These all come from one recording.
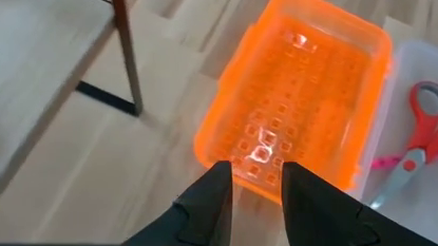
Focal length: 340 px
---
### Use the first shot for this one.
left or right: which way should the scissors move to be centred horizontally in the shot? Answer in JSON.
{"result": "left"}

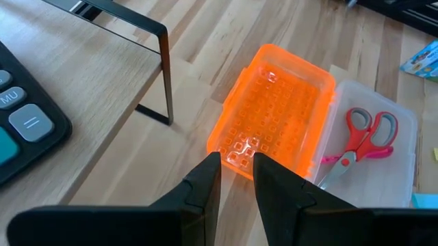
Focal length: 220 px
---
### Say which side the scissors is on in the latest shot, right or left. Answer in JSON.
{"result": "right"}

